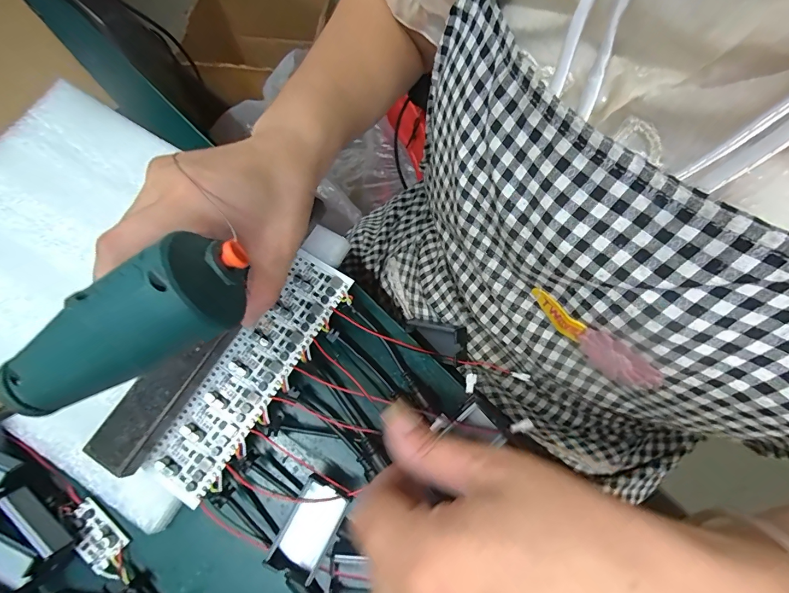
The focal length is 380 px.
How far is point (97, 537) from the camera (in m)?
0.231
